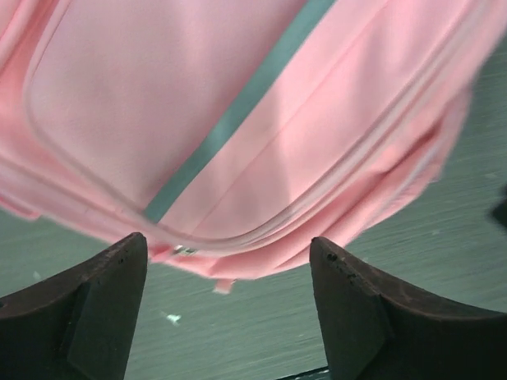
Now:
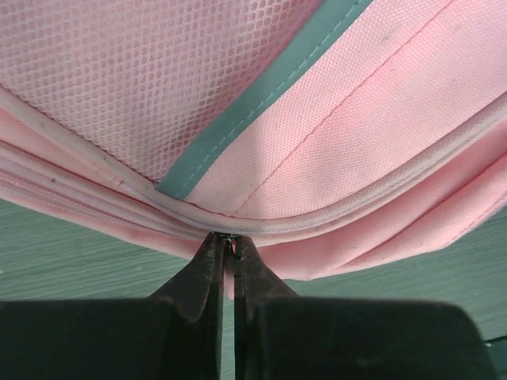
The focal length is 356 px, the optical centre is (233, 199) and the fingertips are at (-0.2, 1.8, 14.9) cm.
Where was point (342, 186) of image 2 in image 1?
[258, 217]
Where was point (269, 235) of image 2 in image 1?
[215, 247]
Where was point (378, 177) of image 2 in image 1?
[279, 211]
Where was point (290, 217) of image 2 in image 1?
[227, 238]
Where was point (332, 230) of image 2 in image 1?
[256, 248]
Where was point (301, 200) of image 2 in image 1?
[233, 227]
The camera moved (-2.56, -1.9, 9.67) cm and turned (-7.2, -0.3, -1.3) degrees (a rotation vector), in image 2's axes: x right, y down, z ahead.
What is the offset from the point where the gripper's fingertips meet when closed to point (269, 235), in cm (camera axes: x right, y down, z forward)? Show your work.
Match in image 1: (215, 247)
Lens distortion: small
Corrected for the turn = (215, 247) rotated by (7.2, 0.3, 1.3) degrees = (216, 202)
Disparity in x = 216 - 269 = -53 px
Pixels from centre = 216 - 233 = -17 px
Depth = (focal length * move right - pixels from centre * move ahead) / disparity = (356 * (-2.56) - (-17) * 9.67) / (-53) = (-911.36 - (-164.39)) / (-53) = -746.97 / (-53) = 14.1 cm
Right of the camera = (x - centre x) * depth / focal length = (269 - 233) * 14.1 / 356 = 1.4 cm
Down from the camera = (y - centre y) * depth / focal length = (235 - 199) * 14.1 / 356 = 1.4 cm
Offset = (right, down, depth) - fingertips = (1.4, 1.4, 14.1) - (-0.2, 1.8, 14.9) = (1.6, -0.4, -0.8) cm
If I closed now, would that point be between the fingertips? yes
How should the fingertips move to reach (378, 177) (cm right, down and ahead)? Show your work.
Match in image 1: (279, 211)
Lens distortion: small
Corrected for the turn = (279, 211) rotated by (7.2, 0.3, 1.3) degrees = (281, 167)
Disparity in x = 281 - 378 = -97 px
Pixels from centre = 281 - 233 = 48 px
Depth = (focal length * move right - pixels from centre * move ahead) / disparity = (356 * (-2.56) - 48 * 9.67) / (-97) = (-911.36 - 464.16) / (-97) = -1375.52 / (-97) = 14.2 cm
Right of the camera = (x - centre x) * depth / focal length = (378 - 233) * 14.2 / 356 = 5.8 cm
Down from the camera = (y - centre y) * depth / focal length = (177 - 199) * 14.2 / 356 = -0.9 cm
Offset = (right, down, depth) - fingertips = (5.8, -0.9, 14.2) - (-0.2, 1.8, 14.9) = (6.0, -2.7, -0.7) cm
If I closed now, would that point be between the fingertips? no
